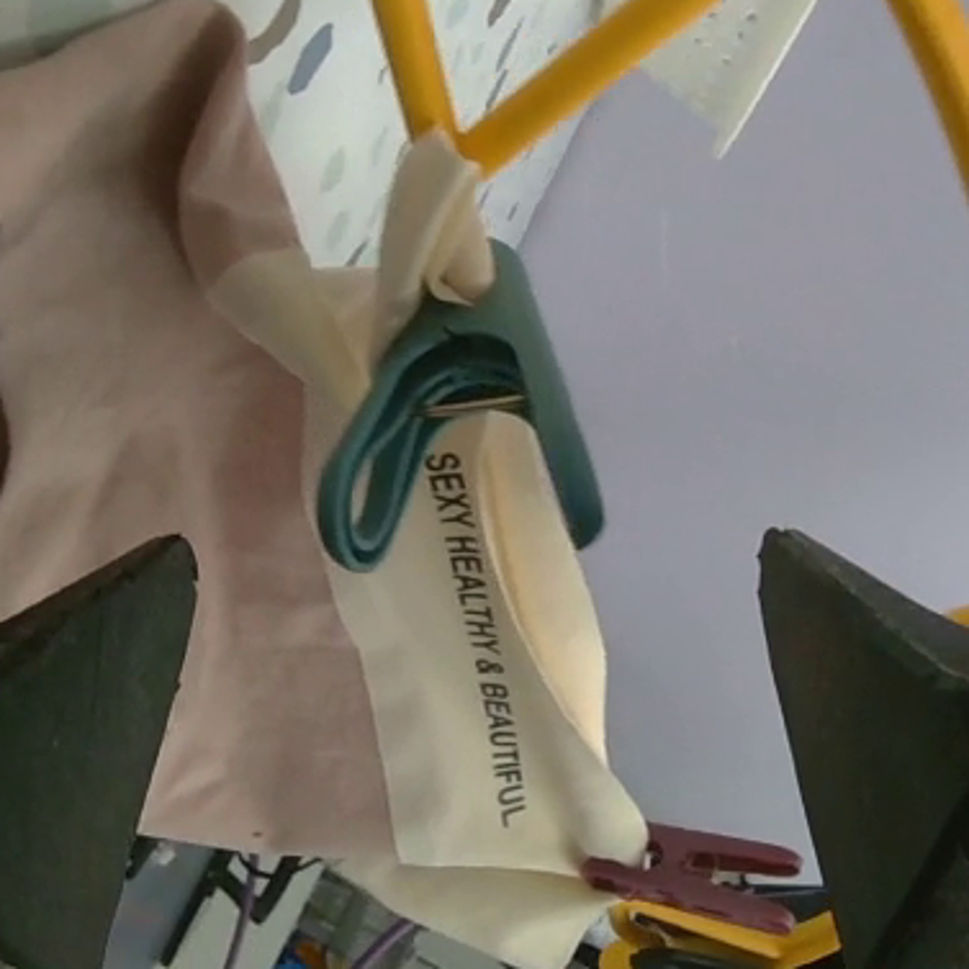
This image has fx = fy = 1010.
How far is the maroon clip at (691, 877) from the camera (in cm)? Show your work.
Actual size: about 2.2 cm
Endpoints: (684, 911), (701, 833)
Size in pixels = sqrt((701 - 684)^2 + (911 - 833)^2) = 80 px
Depth = focal length * actual size / size in pixels = 1010 * 2.2 / 80 = 27.8 cm
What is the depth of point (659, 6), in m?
0.11
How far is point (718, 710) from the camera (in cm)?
82.2
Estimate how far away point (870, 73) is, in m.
0.65
